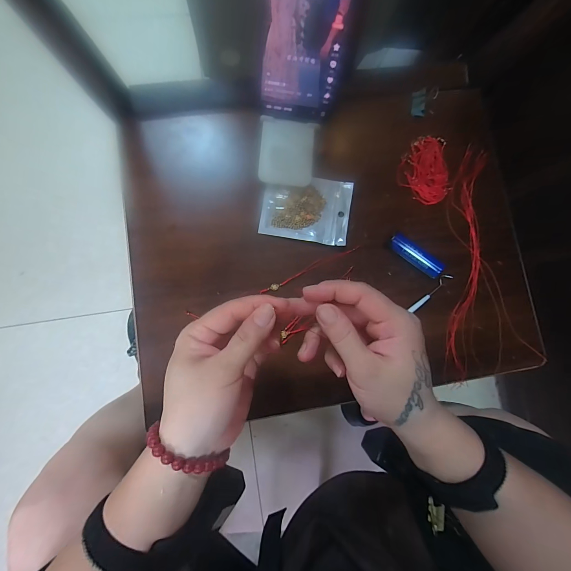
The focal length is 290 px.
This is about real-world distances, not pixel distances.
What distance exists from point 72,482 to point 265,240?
0.977ft

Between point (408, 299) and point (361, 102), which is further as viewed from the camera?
point (361, 102)

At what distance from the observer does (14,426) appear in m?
0.677

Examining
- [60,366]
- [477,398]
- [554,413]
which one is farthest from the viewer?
[477,398]

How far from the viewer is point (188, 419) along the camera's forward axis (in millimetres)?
197

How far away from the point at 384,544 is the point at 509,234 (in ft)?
1.349

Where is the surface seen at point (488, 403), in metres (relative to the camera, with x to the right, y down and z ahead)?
(0.529, 0.307, 0.765)

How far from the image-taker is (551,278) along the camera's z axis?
59.7 centimetres

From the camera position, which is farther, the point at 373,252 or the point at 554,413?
the point at 554,413

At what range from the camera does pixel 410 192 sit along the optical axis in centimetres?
37.8

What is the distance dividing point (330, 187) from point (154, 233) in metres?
0.221

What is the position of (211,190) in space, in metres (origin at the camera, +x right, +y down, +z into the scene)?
(-0.092, -0.118, 0.363)

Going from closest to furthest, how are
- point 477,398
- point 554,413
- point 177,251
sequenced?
1. point 177,251
2. point 554,413
3. point 477,398

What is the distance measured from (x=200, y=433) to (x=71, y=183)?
809 mm

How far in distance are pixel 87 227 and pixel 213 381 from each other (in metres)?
0.772

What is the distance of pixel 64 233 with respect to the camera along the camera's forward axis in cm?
75.3

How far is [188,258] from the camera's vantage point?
1.146 ft

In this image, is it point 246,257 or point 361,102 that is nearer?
point 246,257

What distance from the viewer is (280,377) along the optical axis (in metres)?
0.342

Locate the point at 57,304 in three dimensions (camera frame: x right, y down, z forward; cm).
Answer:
(-58.9, 5.0, 75.9)

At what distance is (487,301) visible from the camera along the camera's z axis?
368mm

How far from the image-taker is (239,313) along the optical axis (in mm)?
224

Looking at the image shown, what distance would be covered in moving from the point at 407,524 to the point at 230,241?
39.1 centimetres
